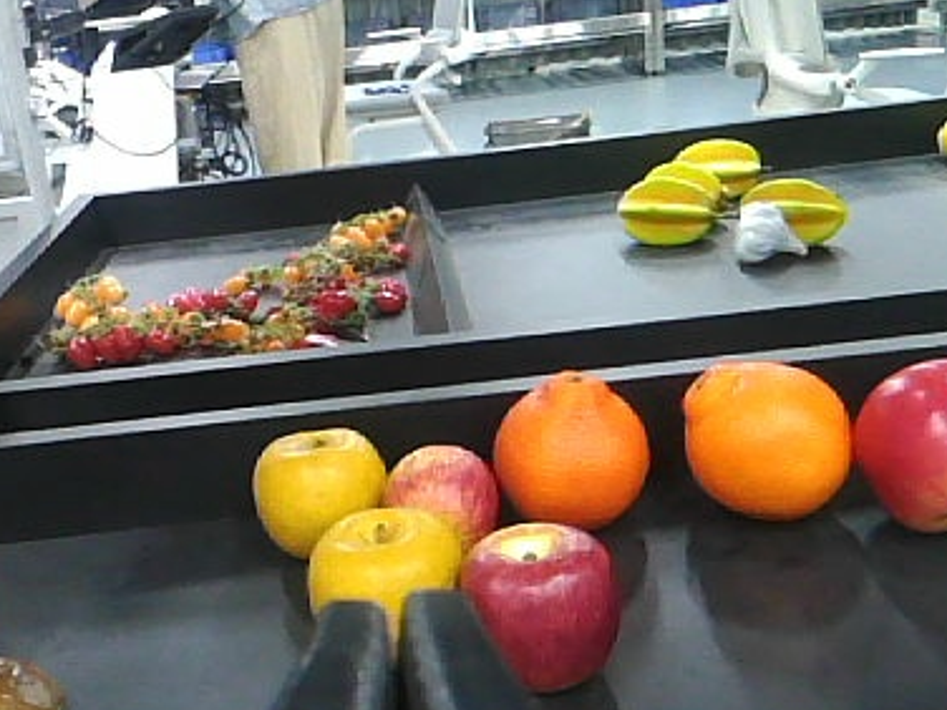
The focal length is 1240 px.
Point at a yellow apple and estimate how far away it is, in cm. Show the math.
Pixel: (316, 477)
Edge pixels: (261, 520), (368, 440)
Apparent size = √((368 − 261)² + (520 − 440)²) = 134 px
True size ≈ 8.1 cm
Distance = focal length × true size / apparent size = 1240 × 8.1 / 134 = 75.0 cm
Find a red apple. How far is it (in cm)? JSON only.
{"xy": [943, 434], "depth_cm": 68.5}
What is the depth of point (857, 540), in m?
0.72
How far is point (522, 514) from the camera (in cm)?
77.6
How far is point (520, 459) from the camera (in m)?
0.74
